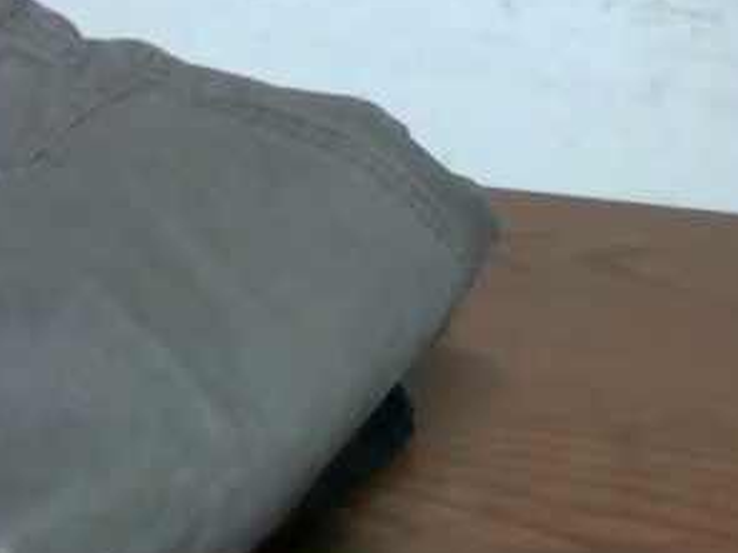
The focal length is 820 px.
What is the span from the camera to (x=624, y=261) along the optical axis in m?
0.511

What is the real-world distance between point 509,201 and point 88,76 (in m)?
0.337

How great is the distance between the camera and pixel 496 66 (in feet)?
1.867

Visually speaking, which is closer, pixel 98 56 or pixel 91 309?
pixel 91 309

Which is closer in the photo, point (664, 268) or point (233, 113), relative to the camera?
point (233, 113)

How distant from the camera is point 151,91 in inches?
11.97

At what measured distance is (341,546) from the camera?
1.022 ft

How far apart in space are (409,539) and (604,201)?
0.356 m

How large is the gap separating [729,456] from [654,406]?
0.151 ft

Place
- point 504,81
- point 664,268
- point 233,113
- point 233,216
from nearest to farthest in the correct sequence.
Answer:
1. point 233,216
2. point 233,113
3. point 664,268
4. point 504,81

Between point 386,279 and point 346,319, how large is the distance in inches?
0.81

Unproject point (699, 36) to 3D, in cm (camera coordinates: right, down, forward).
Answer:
(22.3, -16.5, 52.7)

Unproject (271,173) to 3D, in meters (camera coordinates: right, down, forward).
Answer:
(-0.028, -0.031, 0.265)

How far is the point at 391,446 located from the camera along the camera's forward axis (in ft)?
1.165

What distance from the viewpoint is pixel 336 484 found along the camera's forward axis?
1.100ft

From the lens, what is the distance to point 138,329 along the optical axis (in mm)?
218

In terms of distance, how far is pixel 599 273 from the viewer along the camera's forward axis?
1.620ft

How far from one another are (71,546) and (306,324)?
81 millimetres

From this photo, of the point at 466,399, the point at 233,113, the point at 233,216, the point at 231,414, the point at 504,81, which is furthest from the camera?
the point at 504,81

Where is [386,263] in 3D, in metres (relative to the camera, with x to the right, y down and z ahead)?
(0.006, -0.004, 0.254)

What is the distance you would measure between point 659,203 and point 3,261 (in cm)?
47.1

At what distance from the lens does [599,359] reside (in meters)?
0.415

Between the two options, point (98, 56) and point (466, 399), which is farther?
point (466, 399)
